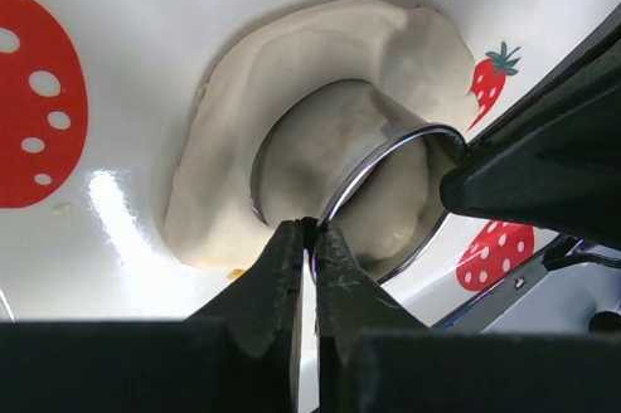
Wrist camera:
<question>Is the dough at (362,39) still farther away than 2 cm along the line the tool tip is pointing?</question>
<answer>yes</answer>
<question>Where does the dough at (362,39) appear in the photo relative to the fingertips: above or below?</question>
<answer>above</answer>
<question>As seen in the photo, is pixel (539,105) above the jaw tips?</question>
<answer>yes</answer>
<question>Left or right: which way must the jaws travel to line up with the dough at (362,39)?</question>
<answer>right</answer>
